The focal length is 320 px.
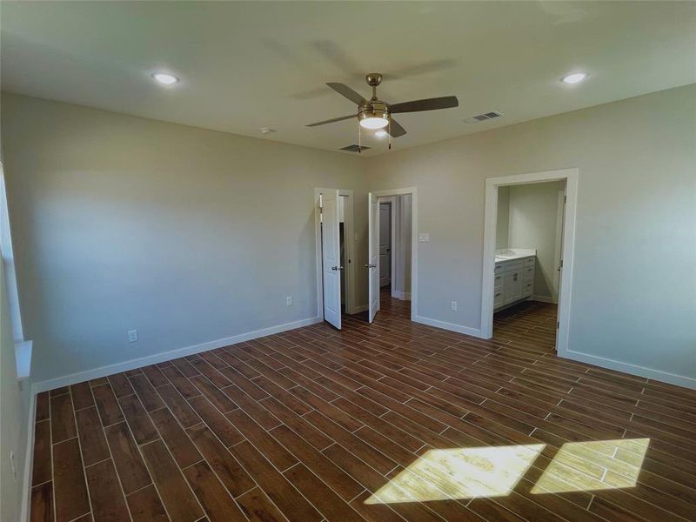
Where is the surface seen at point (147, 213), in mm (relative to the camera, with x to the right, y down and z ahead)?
(-2256, -533, 3626)

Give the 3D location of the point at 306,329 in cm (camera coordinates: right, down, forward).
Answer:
(-64, 106, 499)

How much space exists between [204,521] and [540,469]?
2086 millimetres

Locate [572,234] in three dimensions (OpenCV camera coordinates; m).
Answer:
(2.52, -0.30, 3.60)

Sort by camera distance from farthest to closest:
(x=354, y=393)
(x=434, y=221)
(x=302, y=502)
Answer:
(x=434, y=221), (x=354, y=393), (x=302, y=502)

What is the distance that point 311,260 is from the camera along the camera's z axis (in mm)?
5153

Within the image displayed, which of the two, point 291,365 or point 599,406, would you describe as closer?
point 599,406

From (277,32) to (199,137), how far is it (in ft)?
7.71

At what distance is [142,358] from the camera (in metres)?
3.70

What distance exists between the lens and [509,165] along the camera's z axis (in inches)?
160

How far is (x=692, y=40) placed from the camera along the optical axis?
2.17m

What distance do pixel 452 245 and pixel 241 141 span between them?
10.8 feet

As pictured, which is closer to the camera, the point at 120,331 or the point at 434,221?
the point at 120,331

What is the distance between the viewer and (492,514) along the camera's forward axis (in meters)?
1.79

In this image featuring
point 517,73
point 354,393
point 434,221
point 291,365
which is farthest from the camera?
point 434,221

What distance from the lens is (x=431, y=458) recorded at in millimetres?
2227

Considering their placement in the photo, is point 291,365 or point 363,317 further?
point 363,317

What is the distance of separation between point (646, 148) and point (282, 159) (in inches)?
165

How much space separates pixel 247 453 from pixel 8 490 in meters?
1.22

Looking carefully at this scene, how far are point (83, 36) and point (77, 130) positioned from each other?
152cm

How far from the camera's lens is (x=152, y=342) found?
3.76 meters

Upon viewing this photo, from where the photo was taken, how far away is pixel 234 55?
7.48 ft

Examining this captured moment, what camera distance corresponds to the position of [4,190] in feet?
9.13
